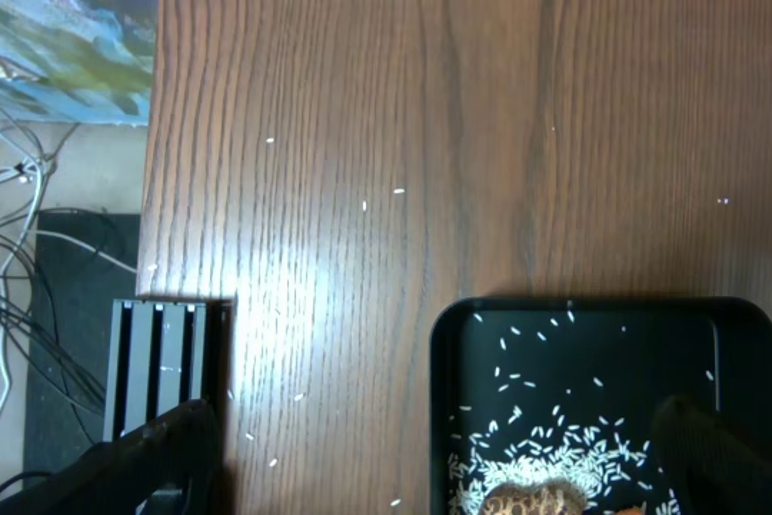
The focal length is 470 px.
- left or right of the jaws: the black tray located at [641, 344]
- Easy: right.
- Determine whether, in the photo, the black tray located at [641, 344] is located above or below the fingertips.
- In the photo, the black tray located at [641, 344] is above the fingertips.
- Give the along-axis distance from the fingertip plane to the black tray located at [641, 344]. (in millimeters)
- I'd say 164 mm.
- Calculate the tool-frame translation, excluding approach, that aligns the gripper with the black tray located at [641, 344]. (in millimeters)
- Go 127 mm right and 101 mm down.
